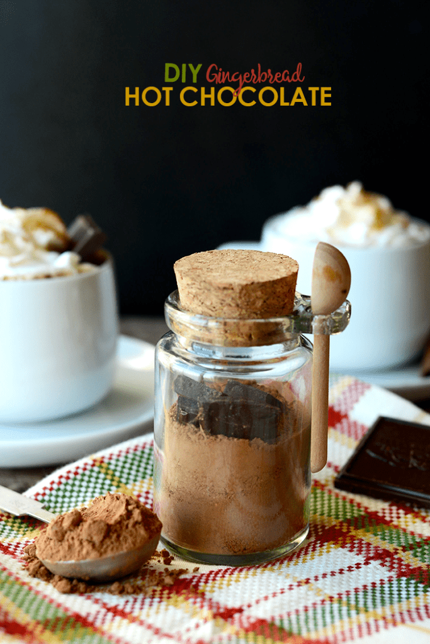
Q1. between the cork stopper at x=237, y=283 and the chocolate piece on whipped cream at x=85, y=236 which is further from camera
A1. chocolate piece on whipped cream

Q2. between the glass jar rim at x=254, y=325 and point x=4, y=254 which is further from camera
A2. point x=4, y=254

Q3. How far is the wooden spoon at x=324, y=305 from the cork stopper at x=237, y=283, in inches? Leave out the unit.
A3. 1.4

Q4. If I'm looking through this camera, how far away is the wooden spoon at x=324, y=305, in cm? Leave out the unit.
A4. 39.1

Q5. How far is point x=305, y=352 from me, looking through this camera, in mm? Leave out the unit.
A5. 413

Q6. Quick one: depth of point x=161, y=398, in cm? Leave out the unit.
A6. 41.4

